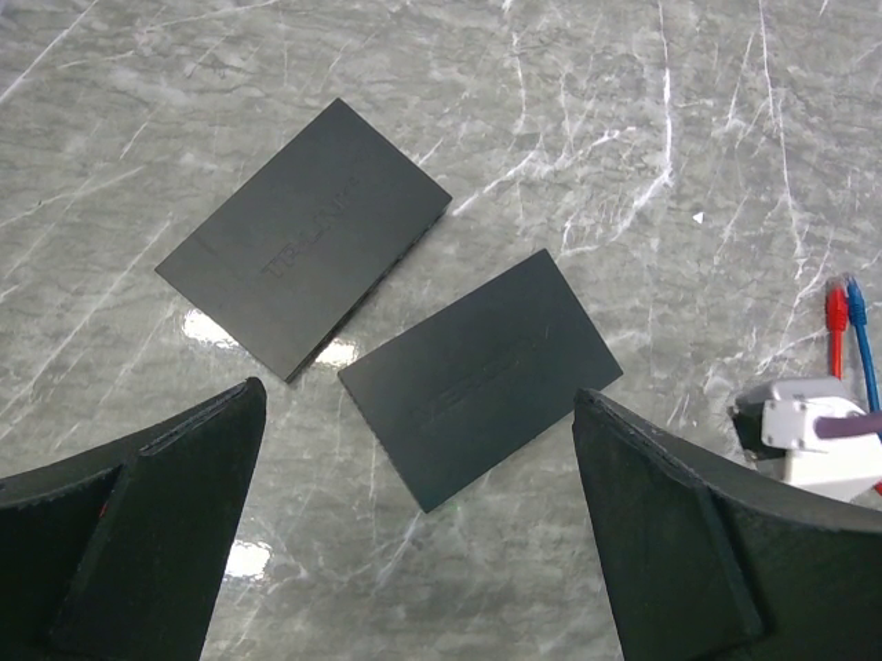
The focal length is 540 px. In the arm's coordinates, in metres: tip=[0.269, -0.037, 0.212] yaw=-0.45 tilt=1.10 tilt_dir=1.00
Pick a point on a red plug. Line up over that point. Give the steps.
Red plug: at (837, 303)
Where the gripper would land: (362, 422)
Gap right in the image: about 0.367 m
Gap up in the image: about 0.101 m
Image right, in the arm's axes = (cos(yaw), sin(yaw)) = (cos(-0.45), sin(-0.45)) = (0.900, -0.435)
Image up, in the arm's axes = (-sin(yaw), cos(yaw)) = (0.435, 0.900)
Move = gap right * image right + gap up * image up = 0.367 * (0.900, -0.435) + 0.101 * (0.435, 0.900) = (0.374, -0.069) m
Target = tip + move = (0.269, -0.037) + (0.374, -0.069) = (0.643, -0.106) m
Length of the move = sqrt(0.374^2 + (-0.069)^2) = 0.380 m
Already lined up (within 0.02 m)? 0.380 >= 0.02, so no
